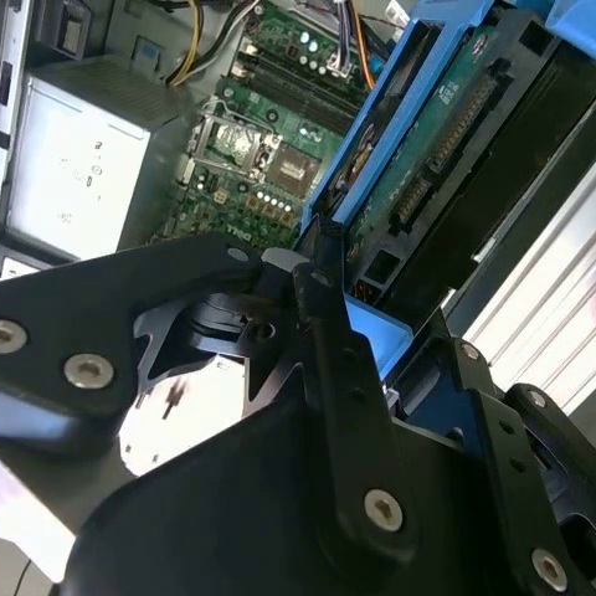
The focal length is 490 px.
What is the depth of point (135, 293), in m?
0.087
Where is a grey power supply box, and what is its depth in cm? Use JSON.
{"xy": [106, 130], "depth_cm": 31.9}
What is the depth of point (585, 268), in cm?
53.1
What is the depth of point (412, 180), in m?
0.129
